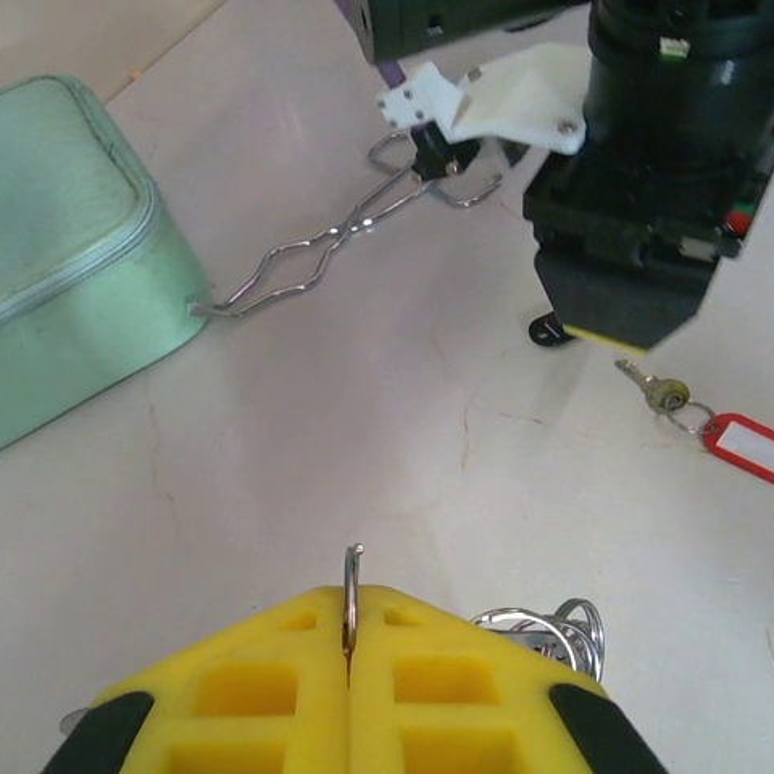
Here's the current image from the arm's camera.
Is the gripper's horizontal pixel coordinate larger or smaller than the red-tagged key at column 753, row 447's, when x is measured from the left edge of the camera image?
smaller

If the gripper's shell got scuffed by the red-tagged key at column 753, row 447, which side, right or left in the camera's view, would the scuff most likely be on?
right

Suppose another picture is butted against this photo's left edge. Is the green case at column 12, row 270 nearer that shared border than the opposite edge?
yes

